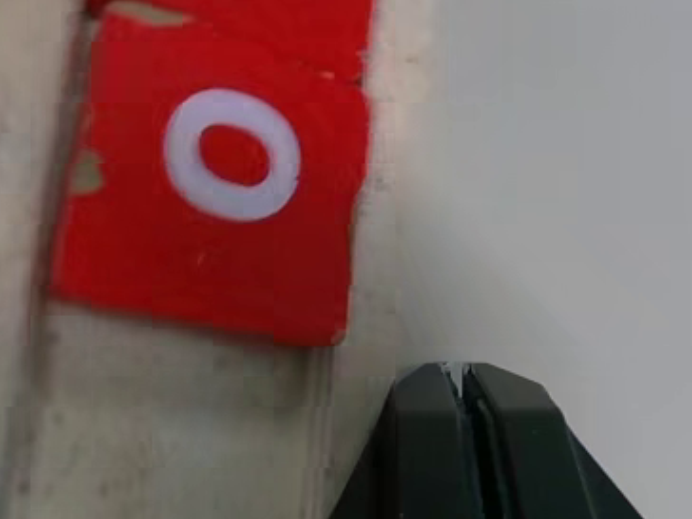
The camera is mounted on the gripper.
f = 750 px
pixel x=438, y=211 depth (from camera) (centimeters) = 10.8
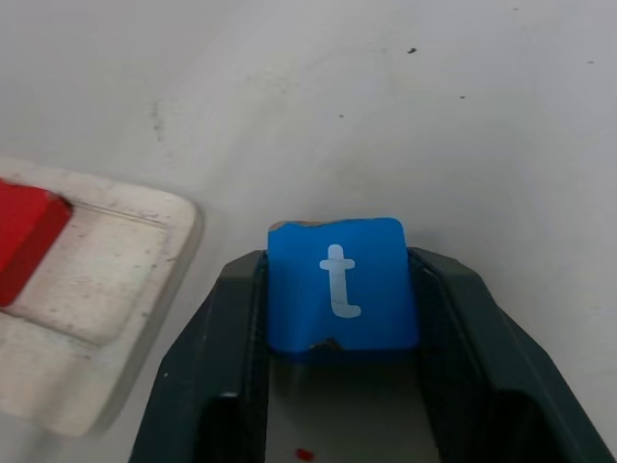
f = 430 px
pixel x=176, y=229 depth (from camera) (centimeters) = 11.1
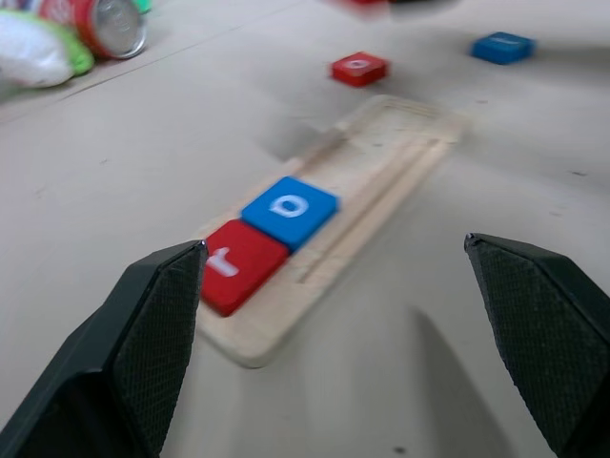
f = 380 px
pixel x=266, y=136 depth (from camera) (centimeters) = 22.0
